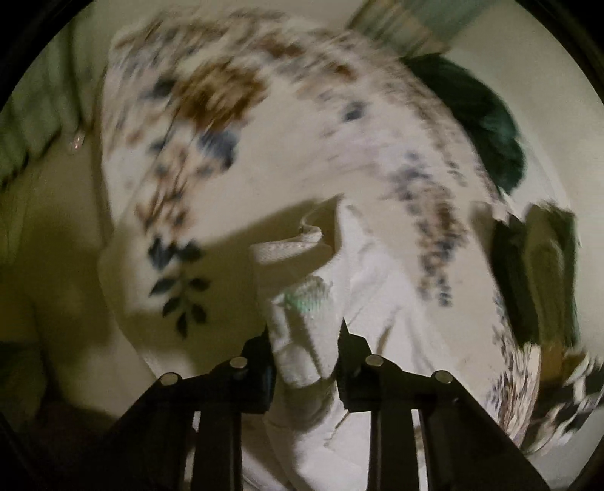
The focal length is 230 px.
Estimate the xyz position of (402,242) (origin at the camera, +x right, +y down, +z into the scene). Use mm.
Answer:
(136, -18, 292)

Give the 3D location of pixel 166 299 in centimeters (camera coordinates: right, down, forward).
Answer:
(-11.2, 3.6, 16.6)

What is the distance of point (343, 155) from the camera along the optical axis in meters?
0.30

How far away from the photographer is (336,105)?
351mm

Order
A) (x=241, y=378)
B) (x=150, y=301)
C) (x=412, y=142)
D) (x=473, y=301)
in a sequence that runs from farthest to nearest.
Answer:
(x=412, y=142) → (x=473, y=301) → (x=150, y=301) → (x=241, y=378)

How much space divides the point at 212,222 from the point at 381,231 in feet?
0.66

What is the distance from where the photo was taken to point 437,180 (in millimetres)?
419

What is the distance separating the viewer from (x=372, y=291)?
9.51 inches

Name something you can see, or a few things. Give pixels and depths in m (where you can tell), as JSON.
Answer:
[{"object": "blanket", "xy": [302, 152], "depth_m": 0.272}, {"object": "dark green cloth", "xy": [486, 124]}, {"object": "white pants", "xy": [305, 332]}]

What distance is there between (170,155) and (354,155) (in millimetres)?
247

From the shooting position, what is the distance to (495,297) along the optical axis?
0.39m

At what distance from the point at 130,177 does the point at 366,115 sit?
41.2 cm

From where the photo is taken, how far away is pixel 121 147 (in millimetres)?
180

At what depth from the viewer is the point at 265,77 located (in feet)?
0.99

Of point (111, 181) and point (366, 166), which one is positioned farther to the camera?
point (366, 166)

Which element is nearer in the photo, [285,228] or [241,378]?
[241,378]

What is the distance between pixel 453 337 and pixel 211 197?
380mm

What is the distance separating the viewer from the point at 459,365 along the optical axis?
28.1 cm
